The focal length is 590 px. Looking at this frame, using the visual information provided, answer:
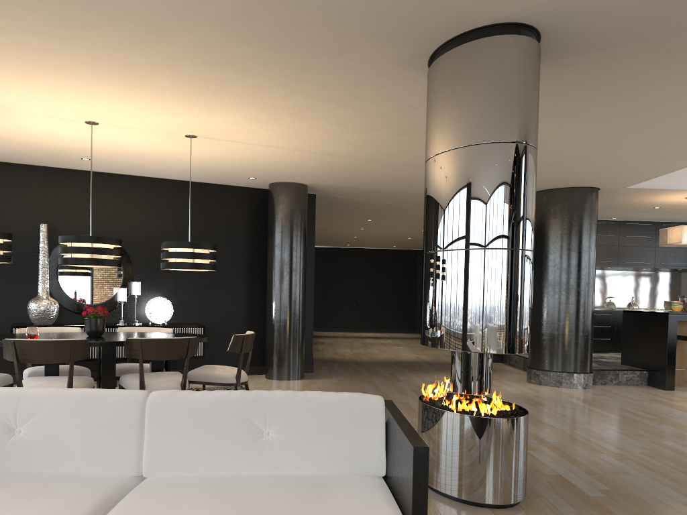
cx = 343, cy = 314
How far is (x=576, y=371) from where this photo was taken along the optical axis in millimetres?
8065

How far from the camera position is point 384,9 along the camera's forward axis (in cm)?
317

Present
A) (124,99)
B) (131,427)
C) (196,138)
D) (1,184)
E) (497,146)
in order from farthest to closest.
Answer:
(1,184)
(196,138)
(124,99)
(497,146)
(131,427)

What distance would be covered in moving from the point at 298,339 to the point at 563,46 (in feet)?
17.9

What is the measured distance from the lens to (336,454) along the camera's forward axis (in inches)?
93.1

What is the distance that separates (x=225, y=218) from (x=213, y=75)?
4.33 meters

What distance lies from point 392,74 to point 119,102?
2308mm

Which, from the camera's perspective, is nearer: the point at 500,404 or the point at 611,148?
the point at 500,404

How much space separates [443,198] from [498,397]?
4.01ft

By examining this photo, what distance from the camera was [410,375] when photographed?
9004mm

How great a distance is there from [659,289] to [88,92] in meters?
11.2

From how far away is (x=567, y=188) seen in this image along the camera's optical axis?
26.4ft

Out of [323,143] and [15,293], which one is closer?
[323,143]

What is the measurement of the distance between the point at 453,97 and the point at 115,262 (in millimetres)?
3434

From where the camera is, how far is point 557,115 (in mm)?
4919

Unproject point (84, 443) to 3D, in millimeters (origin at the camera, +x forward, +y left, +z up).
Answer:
(2300, 1007, -503)

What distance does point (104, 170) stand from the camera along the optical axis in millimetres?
7626

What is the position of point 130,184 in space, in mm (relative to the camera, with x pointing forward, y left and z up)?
(7863, 2828, 1720)

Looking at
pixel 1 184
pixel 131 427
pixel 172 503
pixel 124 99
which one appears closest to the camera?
pixel 172 503

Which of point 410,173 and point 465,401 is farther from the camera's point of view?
point 410,173

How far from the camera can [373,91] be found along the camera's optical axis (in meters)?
4.44

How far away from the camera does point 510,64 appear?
328cm

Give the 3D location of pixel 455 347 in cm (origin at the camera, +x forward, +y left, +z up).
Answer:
(347, -65, -19)
